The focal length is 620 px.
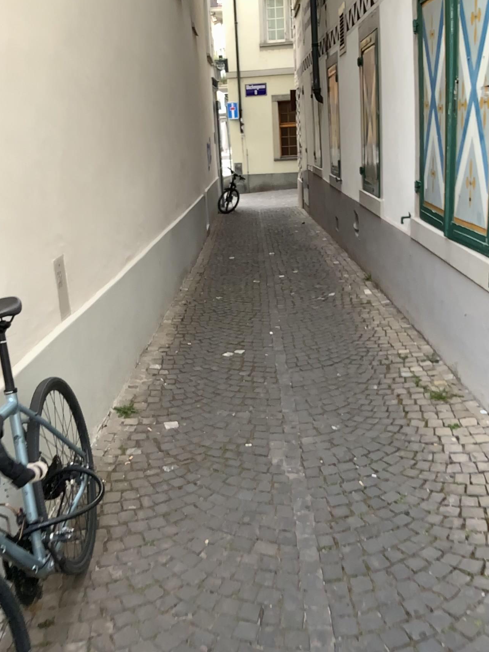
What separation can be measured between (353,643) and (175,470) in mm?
1262

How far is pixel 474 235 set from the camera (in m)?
3.35

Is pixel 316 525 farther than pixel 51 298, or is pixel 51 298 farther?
pixel 51 298

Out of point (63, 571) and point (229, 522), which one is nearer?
point (63, 571)

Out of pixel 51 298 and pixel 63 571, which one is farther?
pixel 51 298

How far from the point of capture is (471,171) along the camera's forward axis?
3273 millimetres

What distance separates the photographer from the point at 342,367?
4.20 metres

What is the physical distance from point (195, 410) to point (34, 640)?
181 cm

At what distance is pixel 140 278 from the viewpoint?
178 inches

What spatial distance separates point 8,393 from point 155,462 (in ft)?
3.74

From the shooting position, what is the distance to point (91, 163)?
3518mm

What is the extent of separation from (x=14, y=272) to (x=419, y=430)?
2.09 m

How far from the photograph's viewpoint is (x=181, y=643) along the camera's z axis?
6.33 ft

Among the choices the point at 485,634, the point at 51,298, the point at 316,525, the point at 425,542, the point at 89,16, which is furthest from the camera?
the point at 89,16

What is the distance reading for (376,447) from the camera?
307cm

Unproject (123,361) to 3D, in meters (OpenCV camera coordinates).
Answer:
(-0.79, 0.23, 4.06)

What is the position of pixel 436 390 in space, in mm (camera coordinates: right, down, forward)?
(1121, 375, 3614)

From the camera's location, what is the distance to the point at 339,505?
2.64 meters

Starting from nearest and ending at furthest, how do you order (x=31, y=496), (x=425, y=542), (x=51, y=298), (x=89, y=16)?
(x=31, y=496) < (x=425, y=542) < (x=51, y=298) < (x=89, y=16)

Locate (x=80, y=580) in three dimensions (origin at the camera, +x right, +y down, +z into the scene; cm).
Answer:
(-57, 89, 218)

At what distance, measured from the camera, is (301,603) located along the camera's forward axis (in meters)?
2.11

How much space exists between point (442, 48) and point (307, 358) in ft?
7.08

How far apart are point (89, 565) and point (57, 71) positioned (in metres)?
2.24
